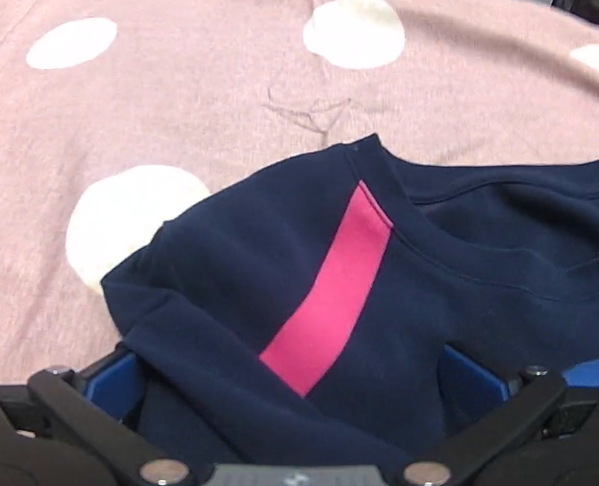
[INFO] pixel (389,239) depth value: 16 centimeters.
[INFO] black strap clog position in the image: Not in this picture.
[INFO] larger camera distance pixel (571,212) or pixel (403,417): Pixel (571,212).
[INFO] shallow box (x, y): No shallow box visible.
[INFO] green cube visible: False.
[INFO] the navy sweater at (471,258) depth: 15 centimeters.
